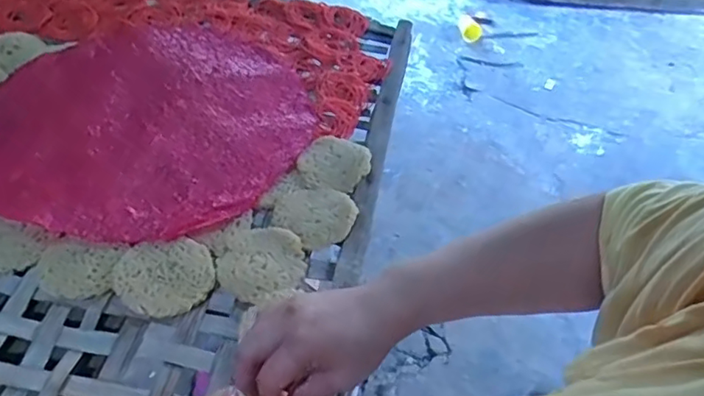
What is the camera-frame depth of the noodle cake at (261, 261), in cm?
51.8
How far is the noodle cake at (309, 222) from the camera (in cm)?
55.8
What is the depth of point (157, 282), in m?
0.491
